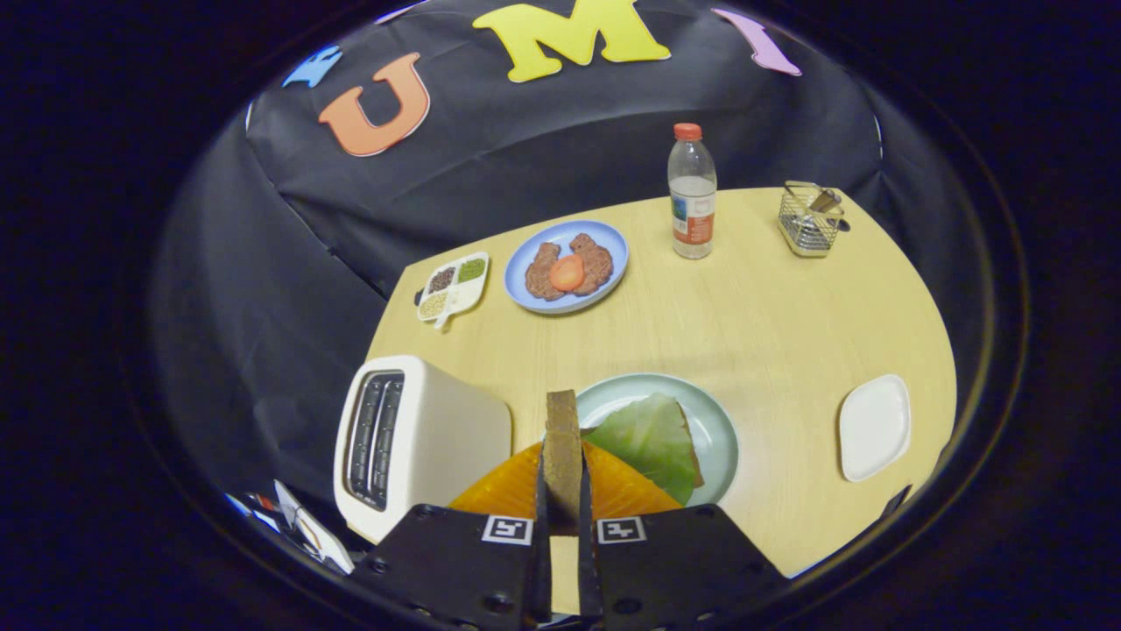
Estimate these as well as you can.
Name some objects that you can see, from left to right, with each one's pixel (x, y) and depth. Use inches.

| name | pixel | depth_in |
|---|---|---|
| white toaster | [410, 433] | 6.5 |
| white divided tray | [457, 296] | 19.0 |
| brown meat patty | [538, 283] | 17.2 |
| red tomato slice | [567, 273] | 16.5 |
| brown meat patty | [597, 261] | 16.8 |
| blue plate | [605, 235] | 18.1 |
| green lettuce leaf | [651, 434] | 9.3 |
| plastic bottle | [691, 172] | 10.6 |
| light green plate | [715, 443] | 9.0 |

